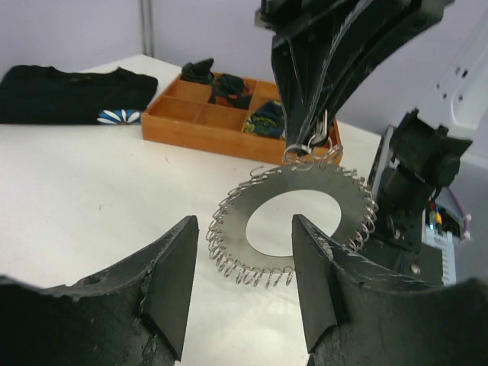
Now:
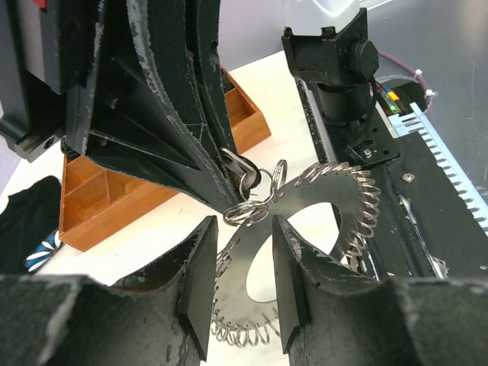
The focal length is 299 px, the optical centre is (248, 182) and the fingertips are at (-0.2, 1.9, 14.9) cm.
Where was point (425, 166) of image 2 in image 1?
[432, 273]
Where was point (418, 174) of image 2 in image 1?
[423, 273]
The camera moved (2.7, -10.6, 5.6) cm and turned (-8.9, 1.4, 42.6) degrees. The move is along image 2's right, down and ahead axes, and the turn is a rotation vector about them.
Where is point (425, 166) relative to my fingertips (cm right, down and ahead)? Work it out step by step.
Match in image 1: (432, 273)
Lens distortion: small
With the camera's turn undone = (432, 273) rotated by (8.9, -1.4, -42.6) degrees = (419, 85)
Parallax in y = 85 - 166 = -81 px
Pixels from centre = 85 - 182 = -97 px
Depth = (focal length · move down - pixels from centre · move ahead) / parallax = (299 · (-10.6) - (-97) · 5.6) / (-81) = (-3169.4 - (-543.2)) / (-81) = -2626.2 / (-81) = 32.4 cm
Right of the camera ≈ 19.4 cm
Down from the camera ≈ -1.8 cm
Offset = (right, down, depth) - fingertips = (19.4, -1.8, 32.4) - (-0.2, 1.9, 14.9) = (19.6, -3.7, 17.5) cm
Would closing now pinch that exact spot? no
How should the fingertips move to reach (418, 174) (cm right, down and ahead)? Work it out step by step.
Match in image 1: (423, 273)
Lens distortion: small
With the camera's turn undone = (423, 273) rotated by (8.9, -1.4, -42.6) degrees = (413, 92)
Parallax in y = 92 - 174 = -82 px
Pixels from centre = 92 - 182 = -90 px
Depth = (focal length · move down - pixels from centre · move ahead) / parallax = (299 · (-10.6) - (-90) · 5.6) / (-82) = (-3169.4 - (-504)) / (-82) = -2665.4 / (-82) = 32.5 cm
Right of the camera ≈ 18.7 cm
Down from the camera ≈ -0.8 cm
Offset = (right, down, depth) - fingertips = (18.7, -0.8, 32.5) - (-0.2, 1.9, 14.9) = (18.9, -2.7, 17.6) cm
Would closing now pinch that exact spot? no
